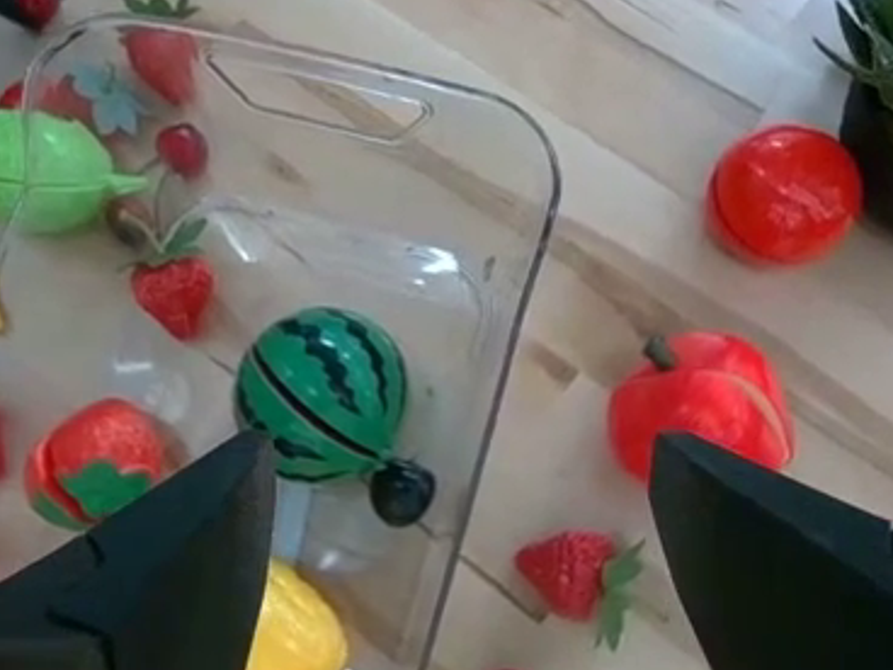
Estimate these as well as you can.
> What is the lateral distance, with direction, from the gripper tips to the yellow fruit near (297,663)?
Left by 4.6 cm
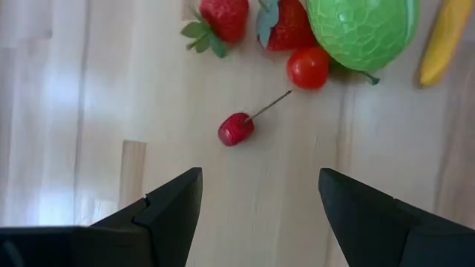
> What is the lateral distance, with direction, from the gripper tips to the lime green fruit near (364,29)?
Right by 4.9 cm
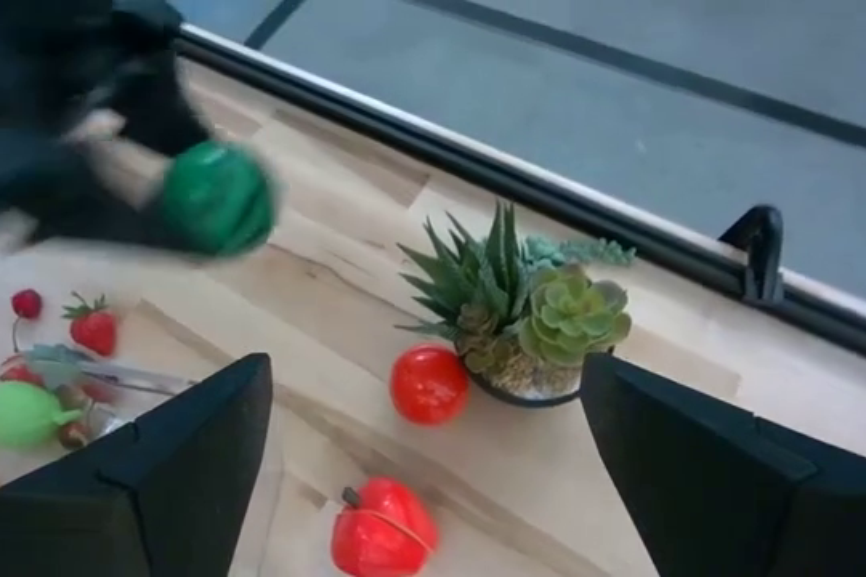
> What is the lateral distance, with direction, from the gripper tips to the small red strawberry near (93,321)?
Left by 24.2 cm
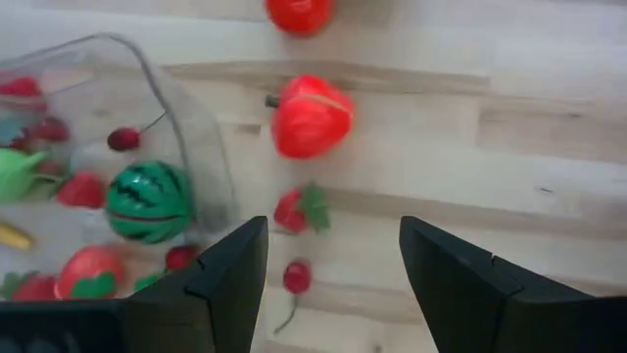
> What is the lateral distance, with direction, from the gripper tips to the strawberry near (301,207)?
Left by 1.9 cm
